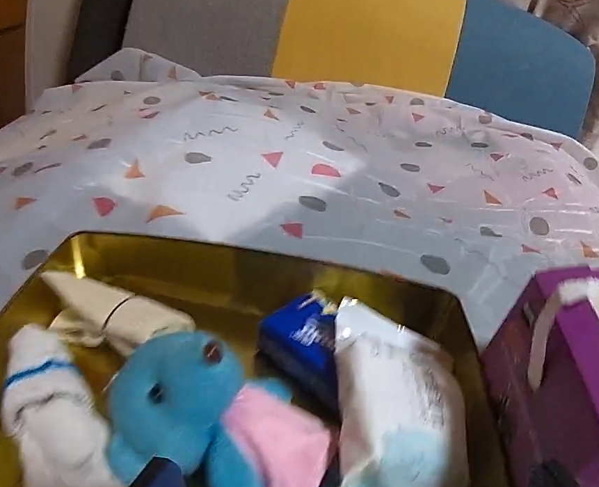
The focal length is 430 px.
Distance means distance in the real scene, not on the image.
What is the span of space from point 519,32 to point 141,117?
850 mm

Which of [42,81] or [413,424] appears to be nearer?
[413,424]

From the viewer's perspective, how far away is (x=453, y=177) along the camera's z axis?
62.6 cm

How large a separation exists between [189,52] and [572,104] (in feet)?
3.007

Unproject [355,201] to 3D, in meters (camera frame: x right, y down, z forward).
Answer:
(0.063, -0.049, 0.492)

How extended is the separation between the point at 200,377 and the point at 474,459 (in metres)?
0.144

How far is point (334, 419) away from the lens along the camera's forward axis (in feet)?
0.754

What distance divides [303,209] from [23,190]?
31.2cm

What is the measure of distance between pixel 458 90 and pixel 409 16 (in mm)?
207

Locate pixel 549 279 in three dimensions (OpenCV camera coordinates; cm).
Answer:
(12.4, 1.3, 18.7)

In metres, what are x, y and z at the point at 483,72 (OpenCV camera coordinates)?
(0.400, -0.414, 0.866)

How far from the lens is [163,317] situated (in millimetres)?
239

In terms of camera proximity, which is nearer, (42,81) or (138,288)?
(138,288)

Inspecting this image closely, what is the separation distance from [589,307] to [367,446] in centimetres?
12.1

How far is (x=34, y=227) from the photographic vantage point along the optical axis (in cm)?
35.8

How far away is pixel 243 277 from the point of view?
0.964 feet

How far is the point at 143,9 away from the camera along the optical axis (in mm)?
876

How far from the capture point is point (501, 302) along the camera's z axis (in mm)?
375

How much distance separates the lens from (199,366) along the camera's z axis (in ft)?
0.555

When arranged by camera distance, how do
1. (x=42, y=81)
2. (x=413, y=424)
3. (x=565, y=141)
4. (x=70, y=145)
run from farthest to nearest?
1. (x=42, y=81)
2. (x=565, y=141)
3. (x=70, y=145)
4. (x=413, y=424)

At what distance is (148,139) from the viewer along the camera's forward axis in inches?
19.36

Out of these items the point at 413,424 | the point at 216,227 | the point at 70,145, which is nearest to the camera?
the point at 413,424

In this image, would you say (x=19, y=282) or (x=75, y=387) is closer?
(x=75, y=387)
